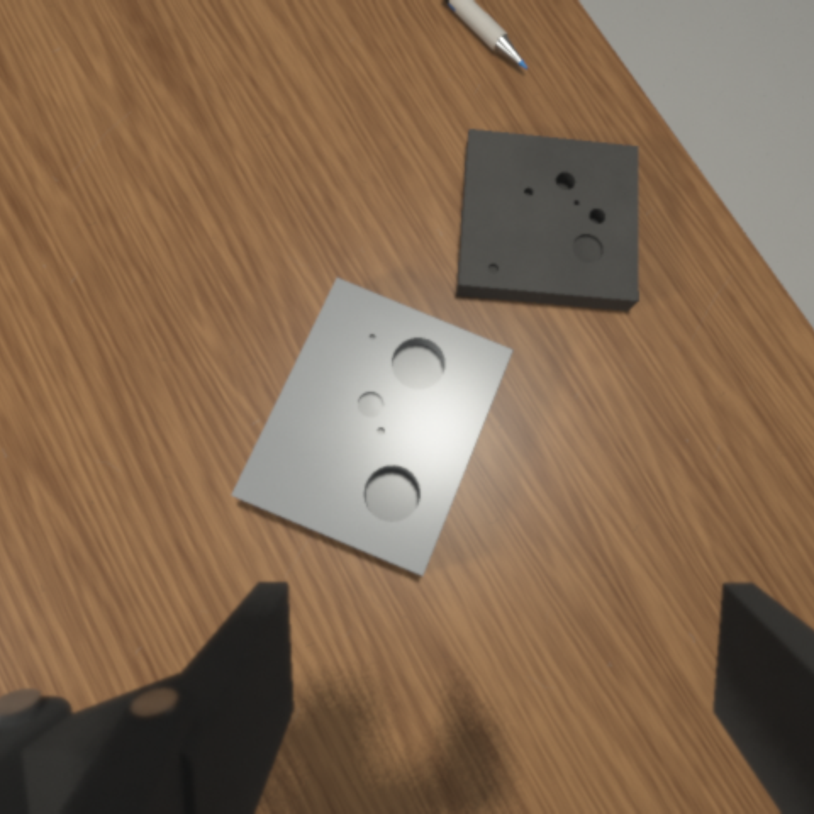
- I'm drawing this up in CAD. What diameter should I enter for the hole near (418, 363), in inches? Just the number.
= 1.5
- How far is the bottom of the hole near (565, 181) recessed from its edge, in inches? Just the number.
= 0.6
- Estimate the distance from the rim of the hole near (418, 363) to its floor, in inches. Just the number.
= 0.6
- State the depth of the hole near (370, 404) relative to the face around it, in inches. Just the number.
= 0.2
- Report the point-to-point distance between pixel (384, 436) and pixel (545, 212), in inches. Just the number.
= 8.4
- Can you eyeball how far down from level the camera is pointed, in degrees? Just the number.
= 78
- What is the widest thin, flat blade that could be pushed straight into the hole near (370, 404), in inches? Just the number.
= 0.7
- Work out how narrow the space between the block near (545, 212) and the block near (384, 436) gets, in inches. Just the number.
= 1.3
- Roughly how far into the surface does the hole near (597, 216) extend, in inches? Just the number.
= 0.6
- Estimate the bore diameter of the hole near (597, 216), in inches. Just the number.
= 0.5
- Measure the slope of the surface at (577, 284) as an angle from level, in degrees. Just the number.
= 0
